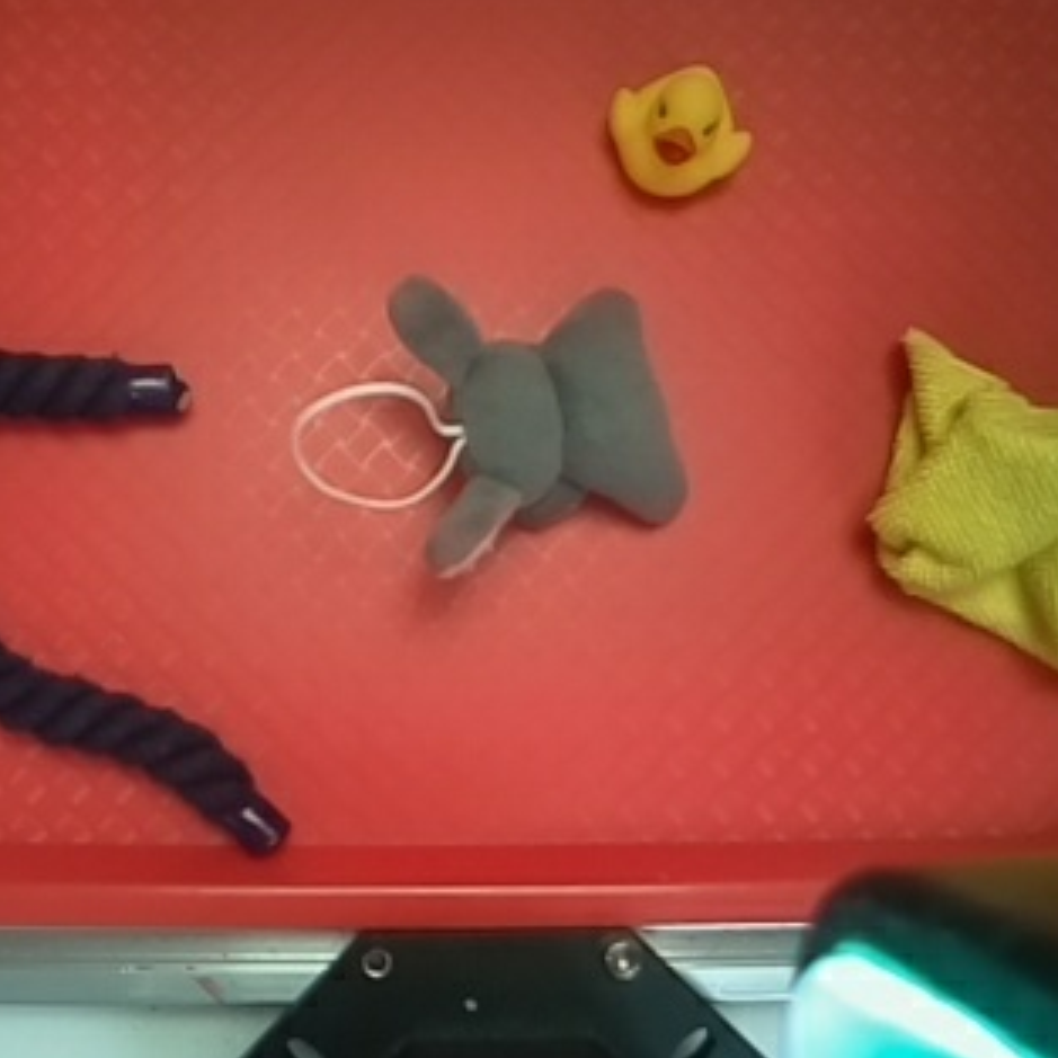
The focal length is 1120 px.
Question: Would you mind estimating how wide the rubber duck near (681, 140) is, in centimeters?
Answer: Something like 3.3 centimeters.

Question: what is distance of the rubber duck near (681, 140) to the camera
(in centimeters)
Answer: I'd say 28.6 centimeters.

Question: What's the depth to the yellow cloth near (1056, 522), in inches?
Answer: The depth is 10.8 inches.

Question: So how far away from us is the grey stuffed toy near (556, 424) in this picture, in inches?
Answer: It's about 10.7 inches away.

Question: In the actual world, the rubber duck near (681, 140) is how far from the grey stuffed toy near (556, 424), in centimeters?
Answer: Roughly 8.7 centimeters.

